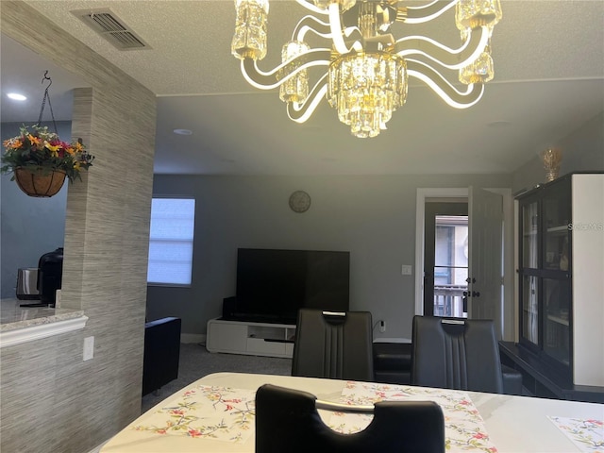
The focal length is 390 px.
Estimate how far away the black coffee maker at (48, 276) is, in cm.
236.7
